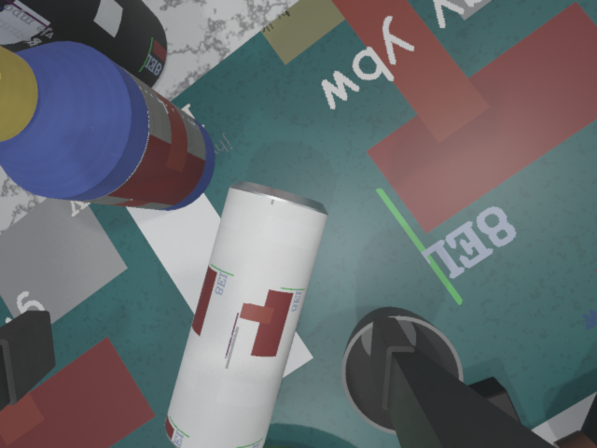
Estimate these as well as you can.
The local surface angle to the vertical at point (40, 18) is 0°.
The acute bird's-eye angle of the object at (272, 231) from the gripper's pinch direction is 76°.
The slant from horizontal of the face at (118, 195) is 90°.
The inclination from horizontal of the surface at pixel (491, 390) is 89°.
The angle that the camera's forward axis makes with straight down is 8°.
